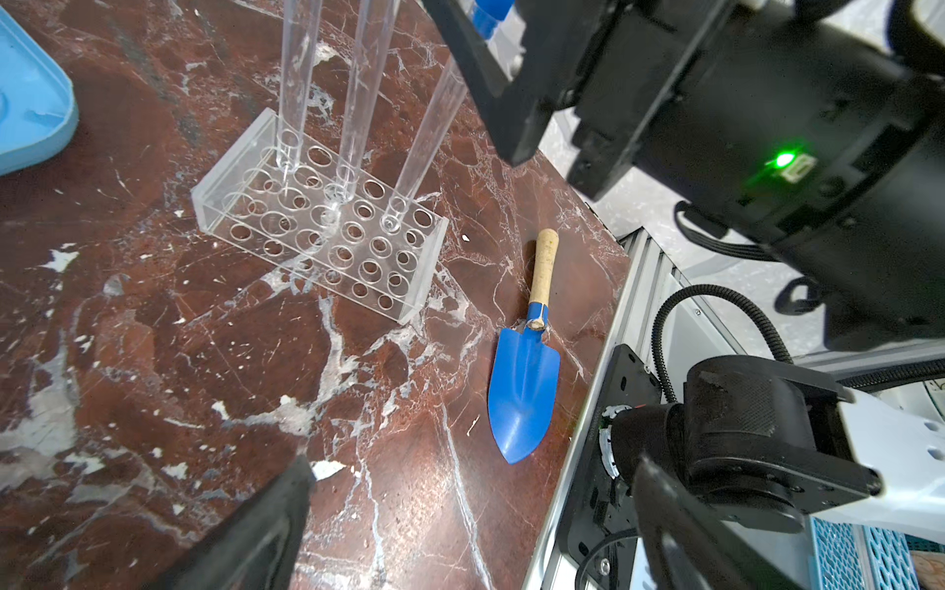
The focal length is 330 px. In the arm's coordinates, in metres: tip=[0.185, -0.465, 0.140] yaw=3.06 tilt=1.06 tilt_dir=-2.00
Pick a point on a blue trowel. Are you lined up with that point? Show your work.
Blue trowel: pixel (522, 389)
Spot straight below the gripper: (352, 486)
Error right in the image ~ 0.122 m
Error up in the image ~ 0.063 m
Image right, in the arm's axes = (cos(yaw), sin(yaw)) = (cos(3.06), sin(3.06)) = (-0.997, 0.082)
Image up, in the arm's axes = (-sin(yaw), cos(yaw)) = (-0.082, -0.997)
Move = error right * image right + error up * image up = 0.122 * (-0.997, 0.082) + 0.063 * (-0.082, -0.997) = (-0.127, -0.053) m
Target = tip + move = (0.185, -0.465) + (-0.127, -0.053) = (0.058, -0.518) m
Length of the move = sqrt((-0.127)**2 + (-0.053)**2) = 0.138 m
Lined up (within 0.02 m)? 0.138 >= 0.02, so no
